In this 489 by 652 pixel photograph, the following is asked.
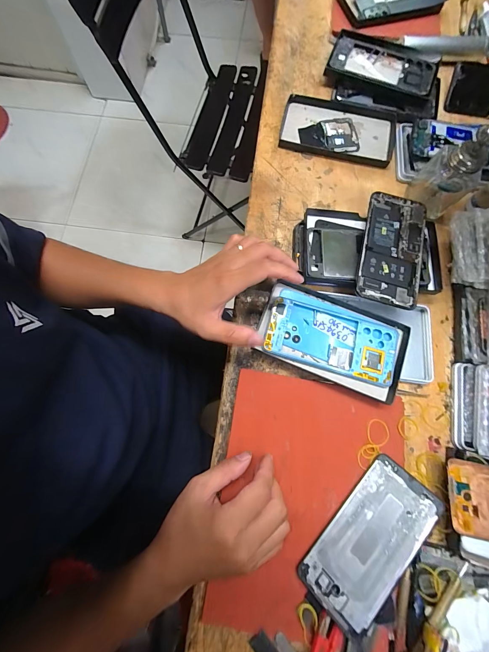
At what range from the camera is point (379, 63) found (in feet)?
1.492

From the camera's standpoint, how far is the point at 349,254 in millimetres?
379

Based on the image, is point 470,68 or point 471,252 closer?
point 471,252

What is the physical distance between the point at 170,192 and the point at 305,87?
0.830m

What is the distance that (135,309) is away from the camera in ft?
1.721

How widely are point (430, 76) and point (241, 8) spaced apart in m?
1.465

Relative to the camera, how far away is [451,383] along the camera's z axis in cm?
38.4

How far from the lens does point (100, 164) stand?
1131mm

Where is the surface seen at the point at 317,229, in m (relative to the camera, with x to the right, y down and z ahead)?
(0.098, -0.135, 0.388)

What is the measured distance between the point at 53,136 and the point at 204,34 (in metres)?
0.924

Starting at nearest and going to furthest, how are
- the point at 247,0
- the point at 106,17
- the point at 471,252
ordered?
1. the point at 471,252
2. the point at 106,17
3. the point at 247,0

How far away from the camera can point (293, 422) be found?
0.358m

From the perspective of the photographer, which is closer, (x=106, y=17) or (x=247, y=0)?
(x=106, y=17)

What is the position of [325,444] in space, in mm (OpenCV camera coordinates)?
(93, 136, 357)

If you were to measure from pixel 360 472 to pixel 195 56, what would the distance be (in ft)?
5.933

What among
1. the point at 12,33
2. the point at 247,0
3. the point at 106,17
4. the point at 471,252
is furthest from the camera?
the point at 247,0

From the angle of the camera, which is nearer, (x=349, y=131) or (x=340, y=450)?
(x=340, y=450)

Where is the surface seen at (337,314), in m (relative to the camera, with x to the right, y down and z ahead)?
(0.116, -0.018, 0.372)

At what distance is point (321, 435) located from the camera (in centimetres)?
35.8

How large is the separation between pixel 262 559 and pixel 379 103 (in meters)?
0.637

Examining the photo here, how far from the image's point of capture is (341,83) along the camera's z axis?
44.9cm

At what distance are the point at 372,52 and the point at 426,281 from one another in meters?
0.403

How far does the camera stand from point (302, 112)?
0.447 m
